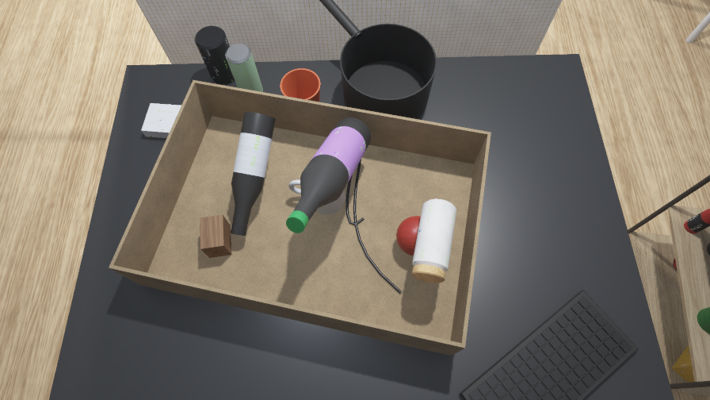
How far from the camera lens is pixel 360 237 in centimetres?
91.7

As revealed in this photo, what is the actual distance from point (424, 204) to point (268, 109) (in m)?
0.39

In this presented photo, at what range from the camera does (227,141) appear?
1013mm

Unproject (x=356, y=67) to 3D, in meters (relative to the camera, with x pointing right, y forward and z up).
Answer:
(0.003, 1.074, 0.306)

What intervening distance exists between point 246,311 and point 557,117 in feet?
2.56

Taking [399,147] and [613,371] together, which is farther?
[399,147]

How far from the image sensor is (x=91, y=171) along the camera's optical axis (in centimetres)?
174.9

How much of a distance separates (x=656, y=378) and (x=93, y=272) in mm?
1052

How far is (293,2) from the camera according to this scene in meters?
1.20

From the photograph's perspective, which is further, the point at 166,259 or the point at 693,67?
the point at 693,67

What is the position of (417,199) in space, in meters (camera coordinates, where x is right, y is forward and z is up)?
(0.129, 0.948, 0.001)

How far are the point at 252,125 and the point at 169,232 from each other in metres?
0.28

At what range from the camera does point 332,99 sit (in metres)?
1.06

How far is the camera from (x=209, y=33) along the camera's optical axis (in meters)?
0.98

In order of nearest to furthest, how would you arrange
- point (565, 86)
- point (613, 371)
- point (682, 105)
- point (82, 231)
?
1. point (613, 371)
2. point (565, 86)
3. point (82, 231)
4. point (682, 105)

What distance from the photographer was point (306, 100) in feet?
2.99

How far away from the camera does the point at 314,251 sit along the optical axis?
906 mm
